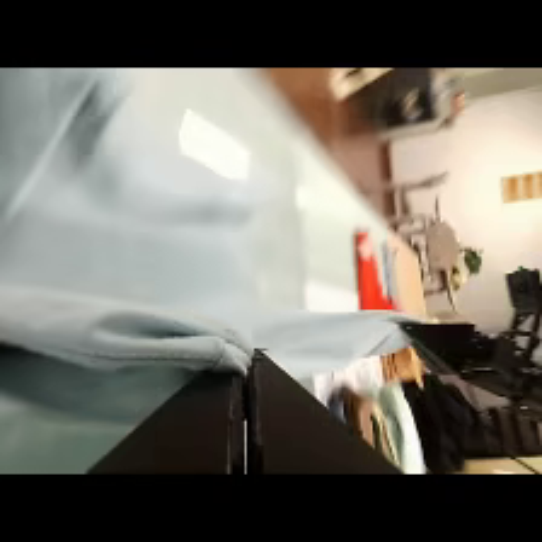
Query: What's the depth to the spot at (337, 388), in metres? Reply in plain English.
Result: I'd estimate 1.16 metres.
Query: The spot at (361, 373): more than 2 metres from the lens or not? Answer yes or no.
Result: no
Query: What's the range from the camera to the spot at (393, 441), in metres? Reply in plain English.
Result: That's 1.42 metres.
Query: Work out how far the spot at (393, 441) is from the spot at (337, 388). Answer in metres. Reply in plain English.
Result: About 0.36 metres.
